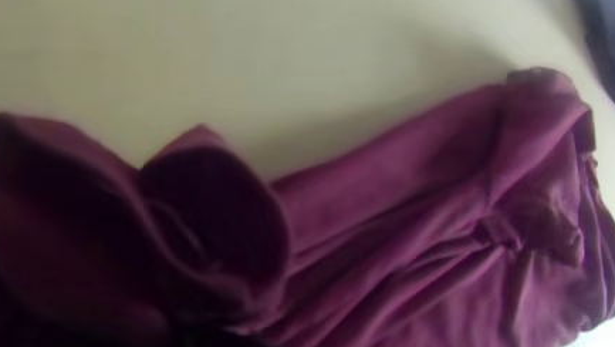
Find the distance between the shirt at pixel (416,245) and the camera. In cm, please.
approx. 25.5 cm
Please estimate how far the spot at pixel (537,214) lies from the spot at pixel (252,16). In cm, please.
approx. 24.4 cm
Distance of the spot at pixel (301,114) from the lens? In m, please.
approx. 0.293 m
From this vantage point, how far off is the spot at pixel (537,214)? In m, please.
approx. 0.335 m
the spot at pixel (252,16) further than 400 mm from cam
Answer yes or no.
no
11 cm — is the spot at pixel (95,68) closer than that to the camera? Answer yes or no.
no
